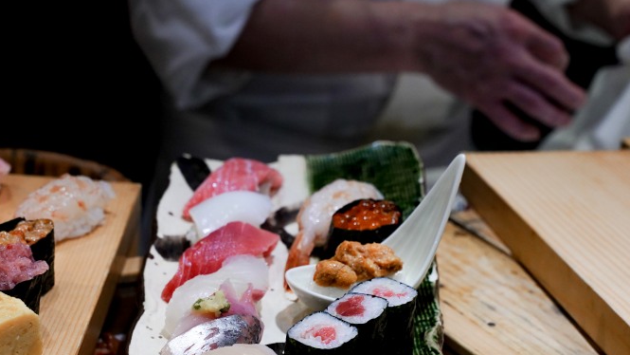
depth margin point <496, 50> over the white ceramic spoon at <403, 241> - 21 cm
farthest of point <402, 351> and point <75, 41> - point <75, 41>
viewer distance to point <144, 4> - 87 cm
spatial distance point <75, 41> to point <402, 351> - 51 cm
